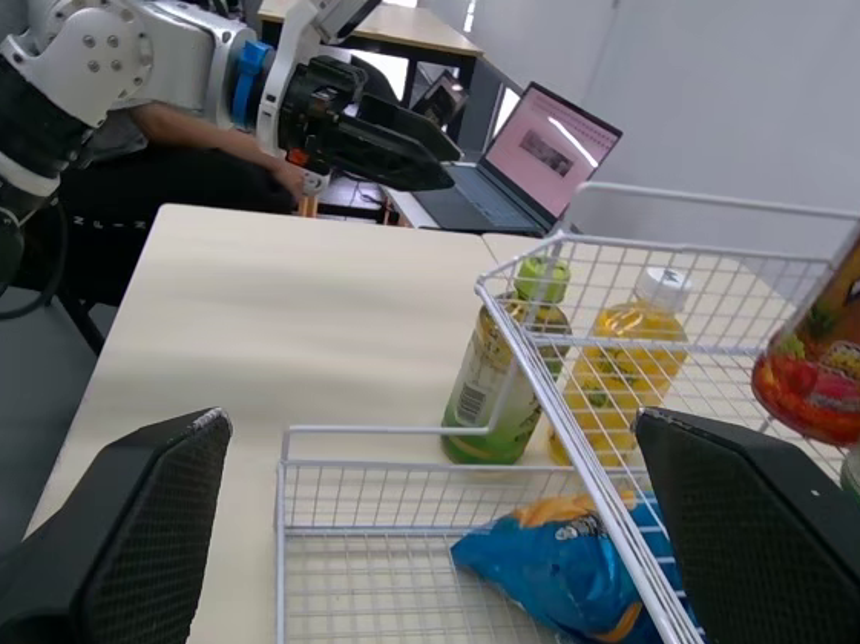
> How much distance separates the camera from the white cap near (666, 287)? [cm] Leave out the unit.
37.5
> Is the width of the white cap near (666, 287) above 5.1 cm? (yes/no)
no
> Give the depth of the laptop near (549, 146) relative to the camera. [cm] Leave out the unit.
116.1
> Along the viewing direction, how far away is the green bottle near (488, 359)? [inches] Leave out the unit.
15.7
